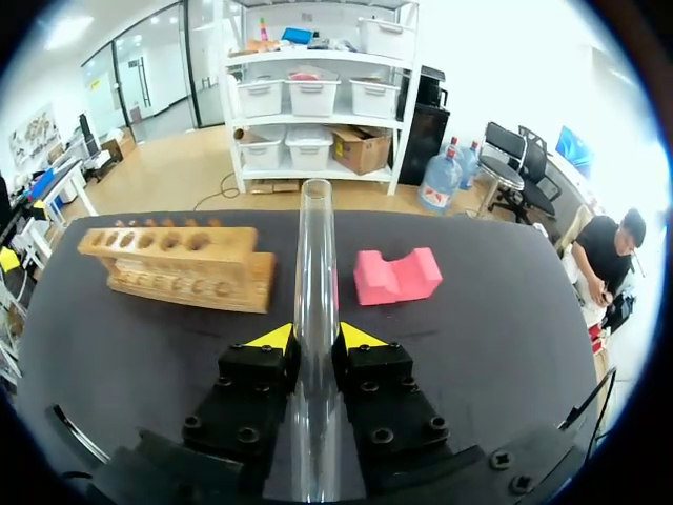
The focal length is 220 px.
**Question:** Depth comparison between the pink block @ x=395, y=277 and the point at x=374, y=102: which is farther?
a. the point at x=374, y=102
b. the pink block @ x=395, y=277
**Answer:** a

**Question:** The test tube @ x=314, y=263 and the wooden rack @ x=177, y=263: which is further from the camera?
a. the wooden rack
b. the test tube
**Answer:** a

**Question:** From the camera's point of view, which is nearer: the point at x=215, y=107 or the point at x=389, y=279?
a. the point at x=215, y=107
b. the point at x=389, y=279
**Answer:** b

